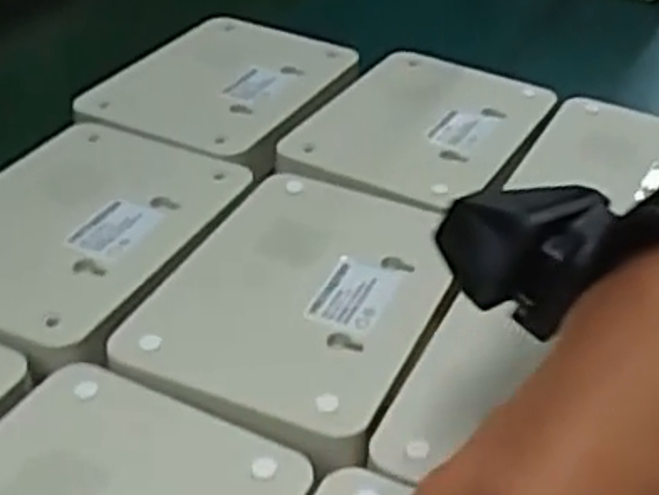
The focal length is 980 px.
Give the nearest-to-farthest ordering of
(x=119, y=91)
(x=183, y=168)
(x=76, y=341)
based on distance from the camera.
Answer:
(x=76, y=341) < (x=183, y=168) < (x=119, y=91)

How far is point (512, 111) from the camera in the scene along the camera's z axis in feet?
1.659

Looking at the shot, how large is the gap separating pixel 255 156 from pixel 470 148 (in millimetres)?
105

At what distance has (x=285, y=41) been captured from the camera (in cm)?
55.5

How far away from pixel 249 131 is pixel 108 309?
149mm

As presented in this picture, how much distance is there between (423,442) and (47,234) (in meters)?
0.184

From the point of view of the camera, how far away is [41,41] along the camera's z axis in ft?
3.578

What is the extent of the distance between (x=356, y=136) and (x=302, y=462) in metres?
0.194

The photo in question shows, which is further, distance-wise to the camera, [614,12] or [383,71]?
[614,12]

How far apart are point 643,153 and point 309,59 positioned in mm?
189

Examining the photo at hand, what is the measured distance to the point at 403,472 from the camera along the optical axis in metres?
0.317

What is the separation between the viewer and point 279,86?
1.708ft

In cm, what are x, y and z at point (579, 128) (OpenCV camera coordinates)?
(12.7, -6.1, 48.9)

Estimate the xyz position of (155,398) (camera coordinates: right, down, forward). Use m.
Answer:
(-0.059, 0.051, 0.339)

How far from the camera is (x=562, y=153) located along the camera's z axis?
1.564 ft

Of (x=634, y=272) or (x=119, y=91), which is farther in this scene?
(x=119, y=91)

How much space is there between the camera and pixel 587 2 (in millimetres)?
776

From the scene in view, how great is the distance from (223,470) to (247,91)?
9.79 inches

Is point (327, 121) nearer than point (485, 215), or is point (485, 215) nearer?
point (485, 215)

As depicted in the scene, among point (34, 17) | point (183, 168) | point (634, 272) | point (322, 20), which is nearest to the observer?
point (634, 272)

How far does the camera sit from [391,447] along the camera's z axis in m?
0.323

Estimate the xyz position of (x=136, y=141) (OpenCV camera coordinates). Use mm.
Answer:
(-91, -50, 468)

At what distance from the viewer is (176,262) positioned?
1.309ft
